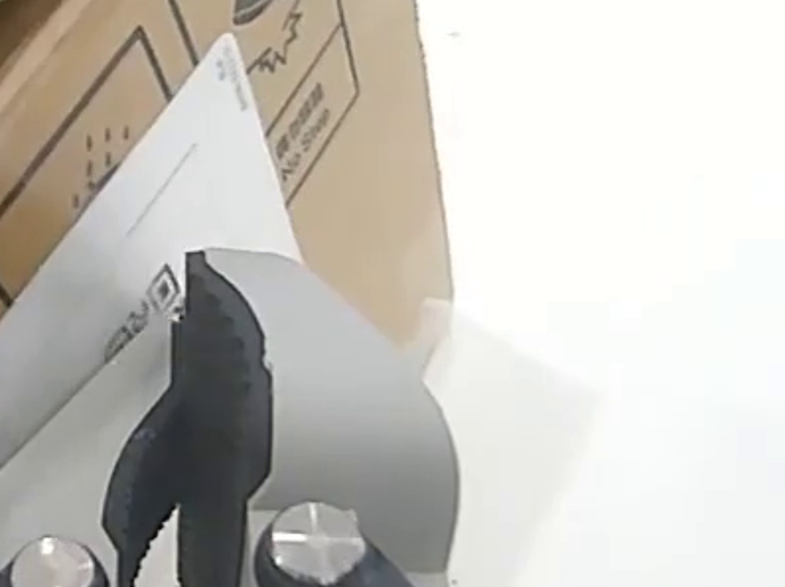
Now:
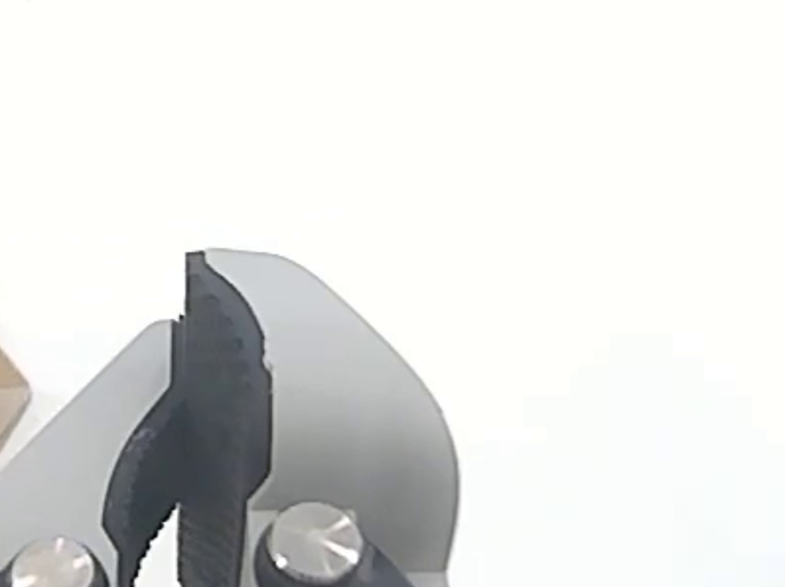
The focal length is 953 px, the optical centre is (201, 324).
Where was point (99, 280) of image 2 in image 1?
[566, 373]
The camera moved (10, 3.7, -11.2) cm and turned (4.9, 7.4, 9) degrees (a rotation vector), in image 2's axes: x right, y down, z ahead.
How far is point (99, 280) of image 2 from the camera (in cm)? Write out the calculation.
Same point in image 1: (566, 373)
Lens distortion: small
Corrected for the turn = (566, 373) rotated by (-4.9, -7.4, -9) degrees = (442, 405)
Disparity in x = 442 − 99 = 343 px
Pixels from centre = 442 − 201 = 241 px
Depth = (focal length × move right − pixels from centre × move ahead) / disparity = (953 × 10 − 241 × (-11.2)) / 343 = (9530 − (-2699.2)) / 343 = 12229.2 / 343 = 35.7 cm
